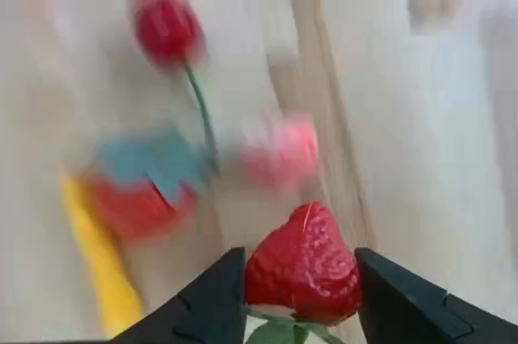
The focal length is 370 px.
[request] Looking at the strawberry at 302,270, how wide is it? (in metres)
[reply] 0.028 metres.
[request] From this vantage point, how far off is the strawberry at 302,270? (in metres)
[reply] 0.090 metres.
